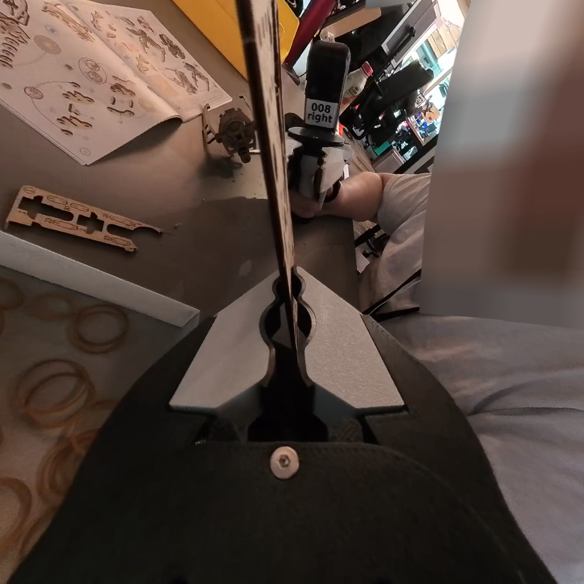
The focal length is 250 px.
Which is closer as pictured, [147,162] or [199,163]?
[147,162]

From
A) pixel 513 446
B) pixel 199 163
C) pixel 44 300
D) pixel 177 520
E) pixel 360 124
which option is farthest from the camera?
pixel 360 124

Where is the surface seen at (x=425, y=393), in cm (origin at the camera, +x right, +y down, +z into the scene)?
(3.7, 2.8, 6.8)

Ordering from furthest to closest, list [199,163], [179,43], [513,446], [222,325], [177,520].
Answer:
[179,43]
[199,163]
[513,446]
[222,325]
[177,520]

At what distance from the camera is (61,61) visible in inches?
7.96

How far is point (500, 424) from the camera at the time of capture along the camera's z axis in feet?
0.725

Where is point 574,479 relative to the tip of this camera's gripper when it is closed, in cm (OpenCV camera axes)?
(20.8, 15.2, 2.7)

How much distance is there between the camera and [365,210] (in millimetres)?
506

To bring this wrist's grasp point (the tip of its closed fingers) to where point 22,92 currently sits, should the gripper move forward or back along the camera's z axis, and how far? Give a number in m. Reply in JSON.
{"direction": "forward", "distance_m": 0.026}

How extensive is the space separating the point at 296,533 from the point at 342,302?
0.075 meters

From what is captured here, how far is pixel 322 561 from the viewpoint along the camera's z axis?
0.127 ft

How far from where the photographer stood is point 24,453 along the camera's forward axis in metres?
0.114

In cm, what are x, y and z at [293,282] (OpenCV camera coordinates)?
(0.1, -0.5, 12.4)

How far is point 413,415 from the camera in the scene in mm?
62

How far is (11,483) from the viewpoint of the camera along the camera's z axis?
0.108 metres

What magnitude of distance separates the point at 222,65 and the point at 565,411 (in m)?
0.637

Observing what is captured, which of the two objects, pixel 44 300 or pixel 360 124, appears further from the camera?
pixel 360 124

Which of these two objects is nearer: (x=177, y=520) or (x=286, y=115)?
(x=177, y=520)

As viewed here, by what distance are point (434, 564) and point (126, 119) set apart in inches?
12.72

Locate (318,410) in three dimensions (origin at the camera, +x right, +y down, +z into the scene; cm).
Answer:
(0.8, 3.5, 7.2)

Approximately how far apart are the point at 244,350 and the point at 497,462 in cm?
26.5

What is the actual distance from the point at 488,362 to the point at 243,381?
28.4 centimetres

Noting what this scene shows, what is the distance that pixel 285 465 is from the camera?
0.176ft

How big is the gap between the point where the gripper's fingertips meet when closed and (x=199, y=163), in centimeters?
21.4

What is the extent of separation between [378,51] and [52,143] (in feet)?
6.805

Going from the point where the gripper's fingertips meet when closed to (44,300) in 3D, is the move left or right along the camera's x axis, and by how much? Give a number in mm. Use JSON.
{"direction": "left", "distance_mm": 142}

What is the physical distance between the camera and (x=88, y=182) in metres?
0.188
